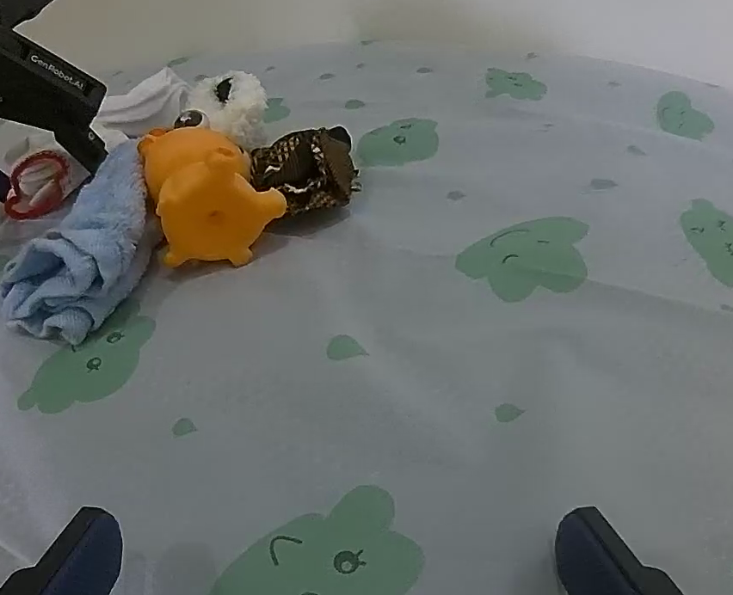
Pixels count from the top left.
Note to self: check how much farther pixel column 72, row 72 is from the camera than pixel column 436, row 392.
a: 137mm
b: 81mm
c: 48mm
b
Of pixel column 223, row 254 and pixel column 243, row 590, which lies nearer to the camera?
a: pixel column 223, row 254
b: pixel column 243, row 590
b
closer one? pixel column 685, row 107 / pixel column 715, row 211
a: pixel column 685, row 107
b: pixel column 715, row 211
b
